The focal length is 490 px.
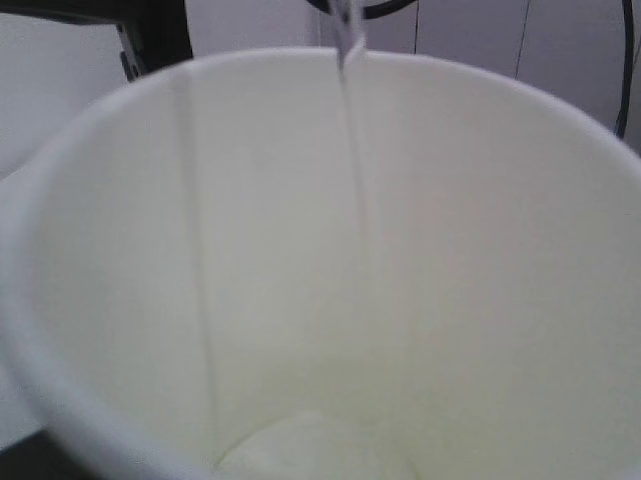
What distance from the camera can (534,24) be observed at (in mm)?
1374

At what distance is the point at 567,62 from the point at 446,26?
13.85 inches

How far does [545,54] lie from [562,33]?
2.60 inches

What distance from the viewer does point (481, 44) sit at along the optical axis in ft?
4.763

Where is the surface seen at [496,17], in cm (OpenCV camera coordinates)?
(49.6, -58.4, 140.5)

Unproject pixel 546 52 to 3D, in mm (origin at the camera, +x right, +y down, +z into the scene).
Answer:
(632, -480, 1392)

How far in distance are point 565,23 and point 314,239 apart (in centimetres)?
146.3

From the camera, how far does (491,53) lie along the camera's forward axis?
1454 mm

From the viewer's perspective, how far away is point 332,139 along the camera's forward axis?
0.457 ft

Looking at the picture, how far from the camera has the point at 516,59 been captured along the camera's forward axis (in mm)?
1434

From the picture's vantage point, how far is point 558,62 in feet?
4.566

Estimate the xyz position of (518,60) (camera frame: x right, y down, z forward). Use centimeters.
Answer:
(57.0, -47.1, 143.3)

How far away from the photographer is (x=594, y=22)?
51.56 inches

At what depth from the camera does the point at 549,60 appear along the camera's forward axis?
139.8cm

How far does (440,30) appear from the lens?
147.4 cm
